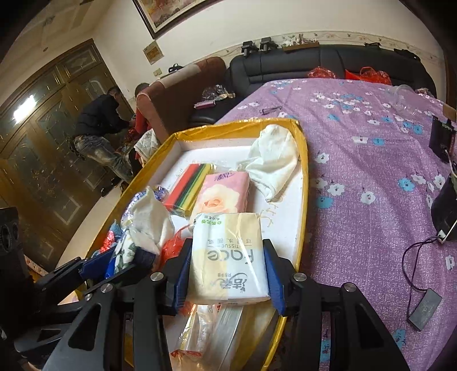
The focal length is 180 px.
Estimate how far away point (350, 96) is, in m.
0.304
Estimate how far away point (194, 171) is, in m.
0.240
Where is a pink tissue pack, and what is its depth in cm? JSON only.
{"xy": [222, 194], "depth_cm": 18.1}
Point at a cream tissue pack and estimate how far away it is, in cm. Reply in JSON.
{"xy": [227, 257], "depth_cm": 9.8}
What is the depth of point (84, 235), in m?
1.864
